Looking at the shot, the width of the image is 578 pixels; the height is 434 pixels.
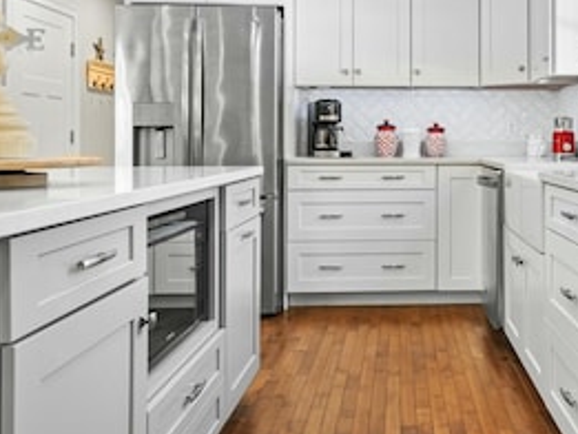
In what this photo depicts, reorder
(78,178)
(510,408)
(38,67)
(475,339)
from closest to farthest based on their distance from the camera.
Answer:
1. (78,178)
2. (510,408)
3. (475,339)
4. (38,67)

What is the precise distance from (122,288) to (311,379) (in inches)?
69.9

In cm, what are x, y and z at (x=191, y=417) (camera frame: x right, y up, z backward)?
(-25, -55, -214)

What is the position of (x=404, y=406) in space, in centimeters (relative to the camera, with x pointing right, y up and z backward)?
(46, -74, -282)

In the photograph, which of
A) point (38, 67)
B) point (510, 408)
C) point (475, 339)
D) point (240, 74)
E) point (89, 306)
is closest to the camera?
point (89, 306)

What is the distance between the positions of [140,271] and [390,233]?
292 centimetres

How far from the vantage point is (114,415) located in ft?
5.17

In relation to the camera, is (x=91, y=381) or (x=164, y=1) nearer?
(x=91, y=381)

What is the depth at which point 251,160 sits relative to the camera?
4.47 metres

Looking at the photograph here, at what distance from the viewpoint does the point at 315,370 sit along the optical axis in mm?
3355

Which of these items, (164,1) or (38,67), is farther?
(38,67)

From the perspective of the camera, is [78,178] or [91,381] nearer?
[91,381]

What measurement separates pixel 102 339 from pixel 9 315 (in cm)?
36

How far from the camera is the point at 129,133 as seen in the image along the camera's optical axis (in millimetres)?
4587

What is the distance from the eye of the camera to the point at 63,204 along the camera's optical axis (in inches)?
51.8

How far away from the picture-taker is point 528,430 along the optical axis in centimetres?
248

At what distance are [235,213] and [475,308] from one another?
2291mm

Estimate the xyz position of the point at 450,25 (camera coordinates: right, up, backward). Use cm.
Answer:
(109, 130, -463)

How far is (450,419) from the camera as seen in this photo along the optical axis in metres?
2.65

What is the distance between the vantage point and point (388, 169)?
4426 millimetres

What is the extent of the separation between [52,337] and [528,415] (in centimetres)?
191

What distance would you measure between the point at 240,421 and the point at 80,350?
151 centimetres

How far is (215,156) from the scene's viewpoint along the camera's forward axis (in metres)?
4.53
